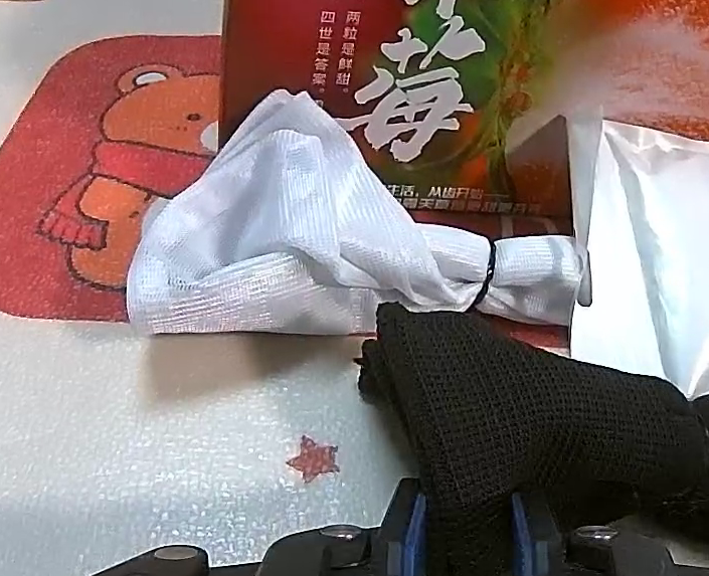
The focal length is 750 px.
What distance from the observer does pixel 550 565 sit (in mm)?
98

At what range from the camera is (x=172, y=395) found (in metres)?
0.184

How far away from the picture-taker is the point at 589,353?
19.6cm

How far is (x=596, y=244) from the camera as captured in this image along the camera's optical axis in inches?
8.10

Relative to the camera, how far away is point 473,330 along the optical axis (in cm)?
15.6

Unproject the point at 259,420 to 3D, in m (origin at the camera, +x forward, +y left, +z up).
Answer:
(0.183, 0.024, -0.032)

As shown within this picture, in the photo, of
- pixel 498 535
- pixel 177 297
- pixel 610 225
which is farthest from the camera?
pixel 610 225

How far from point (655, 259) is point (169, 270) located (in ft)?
0.441

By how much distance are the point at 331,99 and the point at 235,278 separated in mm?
67

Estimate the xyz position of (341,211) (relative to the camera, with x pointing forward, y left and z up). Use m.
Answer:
(0.180, 0.003, 0.018)

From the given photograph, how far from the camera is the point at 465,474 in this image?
13.5 cm

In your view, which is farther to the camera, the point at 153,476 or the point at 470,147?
the point at 470,147

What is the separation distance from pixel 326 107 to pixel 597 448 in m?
0.124

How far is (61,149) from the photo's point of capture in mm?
252

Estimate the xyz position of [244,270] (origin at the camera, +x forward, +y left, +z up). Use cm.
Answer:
(17.6, 2.6, 0.4)

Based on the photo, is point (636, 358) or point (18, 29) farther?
point (18, 29)

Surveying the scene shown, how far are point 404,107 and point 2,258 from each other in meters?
0.128

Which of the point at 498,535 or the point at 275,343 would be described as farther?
the point at 275,343

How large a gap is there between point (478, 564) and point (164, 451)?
7.8cm

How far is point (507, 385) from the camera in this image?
0.146 m

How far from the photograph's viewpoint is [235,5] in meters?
0.189

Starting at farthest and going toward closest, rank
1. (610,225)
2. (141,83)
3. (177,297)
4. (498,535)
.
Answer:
(141,83) → (610,225) → (177,297) → (498,535)

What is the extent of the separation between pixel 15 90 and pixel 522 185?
20.2cm
